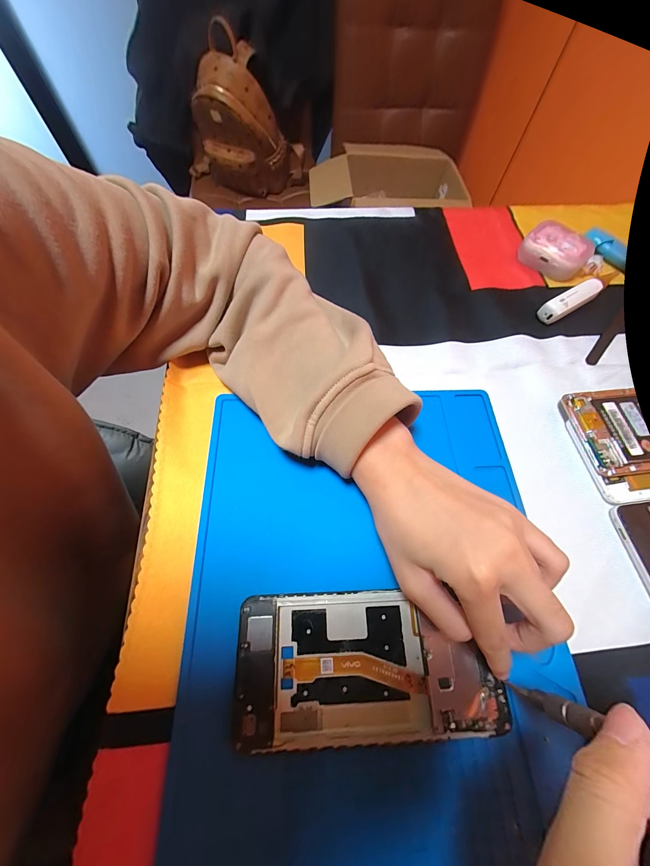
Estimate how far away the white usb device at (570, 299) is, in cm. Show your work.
Edges: (538, 320), (602, 282)
Physical size across the view: about 7.4 cm
Apparent size = sqrt((602 - 538)^2 + (320 - 282)^2) = 74 px
Focal length: about 300 px
Depth = focal length * physical size / apparent size = 300 * 7.4 / 74 = 30.0 cm
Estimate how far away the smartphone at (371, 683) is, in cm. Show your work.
Edges: (233, 700), (503, 685)
Physical size across the view: about 15.5 cm
Apparent size = sqrt((503 - 233)^2 + (700 - 685)^2) = 270 px
Depth = focal length * physical size / apparent size = 300 * 15.5 / 270 = 17.2 cm
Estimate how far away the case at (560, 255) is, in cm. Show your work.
Edges: (526, 234), (583, 268)
Physical size across the view: about 7.1 cm
Apparent size = sqrt((583 - 526)^2 + (268 - 234)^2) = 66 px
Depth = focal length * physical size / apparent size = 300 * 7.1 / 66 = 32.3 cm
